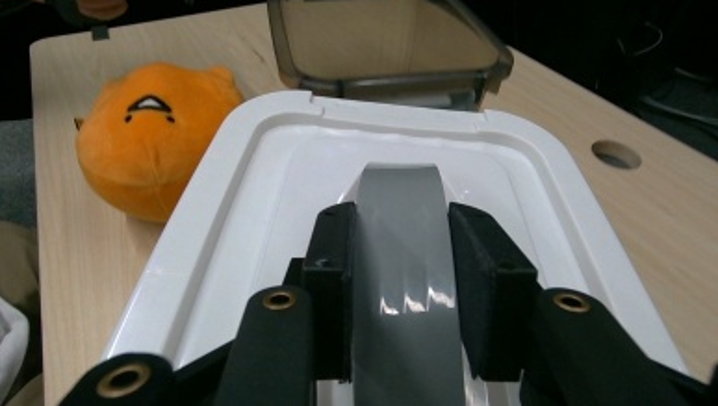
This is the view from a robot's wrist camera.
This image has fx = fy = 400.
Is point (x=54, y=169) or point (x=446, y=165) the nearer one? Use a full sentence.
Looking at point (x=54, y=169) and point (x=446, y=165), what sits nearer the lens is point (x=446, y=165).

Is point (x=459, y=403) or point (x=538, y=197) the nearer one? Use a full sentence.
Looking at point (x=459, y=403) and point (x=538, y=197), what sits nearer the lens is point (x=459, y=403).

Is point (x=153, y=158) or point (x=301, y=102) the nearer one? Use a full sentence.
Looking at point (x=153, y=158) and point (x=301, y=102), what sits nearer the lens is point (x=301, y=102).

Distance, point (x=635, y=236) to point (x=153, y=158)? Use a full sentence.
The real-world distance between point (x=635, y=236) and point (x=153, y=158) is approximately 0.382 metres.

How far off is point (x=635, y=236) from whoever took this picture? Use a full sentence.
Measured from the camera, point (x=635, y=236) is 0.339 metres away.

Distance from point (x=54, y=169) to point (x=301, y=102)? Tell me briefly.
Straight-line distance, point (x=301, y=102) to point (x=54, y=169): 0.308 metres.

